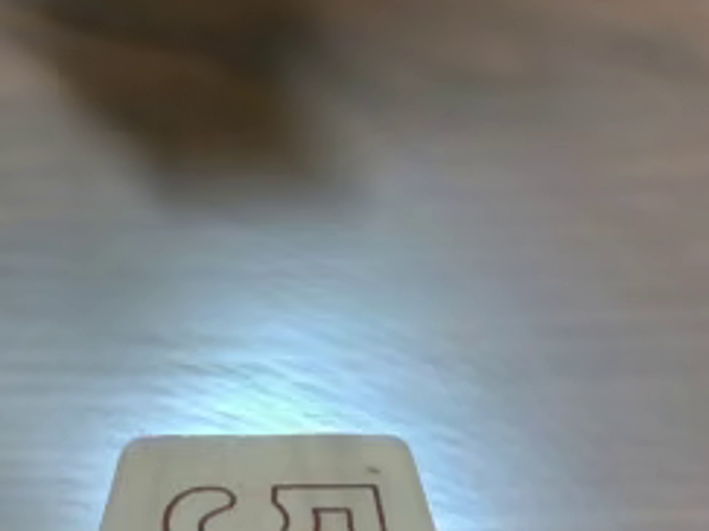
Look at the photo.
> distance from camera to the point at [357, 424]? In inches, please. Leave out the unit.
6.4
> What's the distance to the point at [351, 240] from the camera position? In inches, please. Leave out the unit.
6.0
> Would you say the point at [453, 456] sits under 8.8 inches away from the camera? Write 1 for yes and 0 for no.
1
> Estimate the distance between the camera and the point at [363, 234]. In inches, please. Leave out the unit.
6.0
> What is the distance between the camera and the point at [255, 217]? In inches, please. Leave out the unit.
5.9
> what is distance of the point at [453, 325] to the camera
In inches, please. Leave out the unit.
6.3
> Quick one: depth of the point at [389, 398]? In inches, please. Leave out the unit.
6.4
